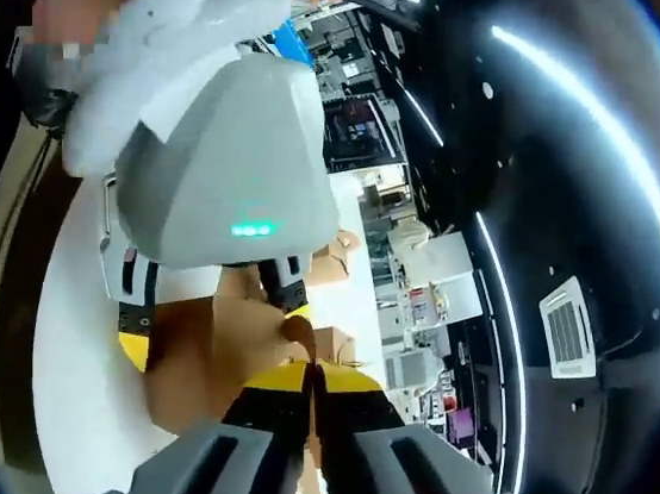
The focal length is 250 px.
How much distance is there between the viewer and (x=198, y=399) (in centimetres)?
11.0

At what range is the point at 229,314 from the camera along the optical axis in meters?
0.133

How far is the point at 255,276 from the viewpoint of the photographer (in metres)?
0.167

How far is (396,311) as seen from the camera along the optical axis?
3158mm

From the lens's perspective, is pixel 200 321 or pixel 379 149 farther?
pixel 379 149

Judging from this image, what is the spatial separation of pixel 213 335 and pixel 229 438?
8.5 centimetres

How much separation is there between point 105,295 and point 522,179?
3.398 m

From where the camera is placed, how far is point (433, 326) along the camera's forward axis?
364.4 centimetres

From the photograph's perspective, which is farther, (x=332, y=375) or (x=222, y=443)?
(x=332, y=375)

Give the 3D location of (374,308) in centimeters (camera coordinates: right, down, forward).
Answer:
(19.9, 27.3, 106.8)

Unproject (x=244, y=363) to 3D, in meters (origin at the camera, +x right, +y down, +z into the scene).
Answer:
(-0.049, 0.069, 0.128)

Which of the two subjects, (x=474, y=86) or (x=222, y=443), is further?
(x=474, y=86)

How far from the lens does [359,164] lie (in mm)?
631

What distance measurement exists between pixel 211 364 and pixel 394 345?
3.447m

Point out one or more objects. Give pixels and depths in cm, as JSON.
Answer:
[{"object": "box", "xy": [209, 357], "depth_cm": 11.7}]

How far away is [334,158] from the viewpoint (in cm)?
64.5

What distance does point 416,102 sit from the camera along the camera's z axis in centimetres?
418.5

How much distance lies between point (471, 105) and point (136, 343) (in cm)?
399.2
